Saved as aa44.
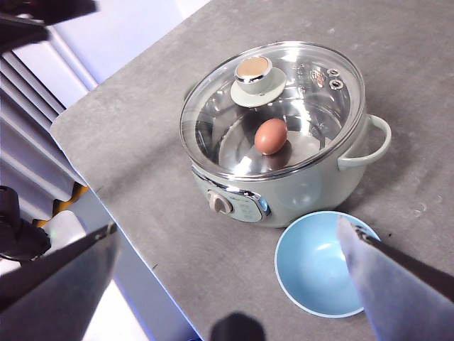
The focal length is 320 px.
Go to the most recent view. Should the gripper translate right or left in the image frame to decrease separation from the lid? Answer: Right.
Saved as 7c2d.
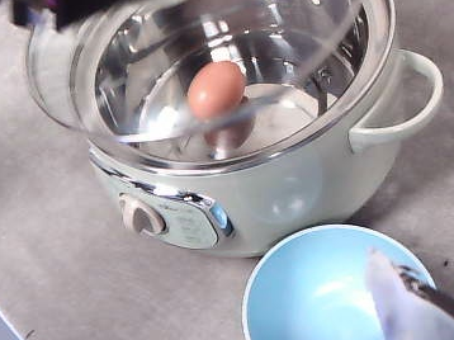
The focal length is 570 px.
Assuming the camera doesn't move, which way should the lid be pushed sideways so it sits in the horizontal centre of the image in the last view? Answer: Right.
